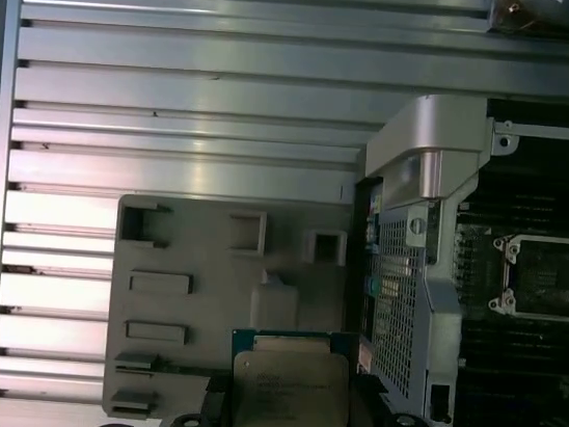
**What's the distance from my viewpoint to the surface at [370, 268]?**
0.361 m.

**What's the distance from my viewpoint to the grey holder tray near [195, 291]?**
0.377 m.

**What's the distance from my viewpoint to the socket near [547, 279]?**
0.380 m.

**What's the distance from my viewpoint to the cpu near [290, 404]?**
0.148 m.

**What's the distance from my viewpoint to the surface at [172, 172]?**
0.390 m.

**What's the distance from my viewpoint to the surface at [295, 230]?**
0.388 m.

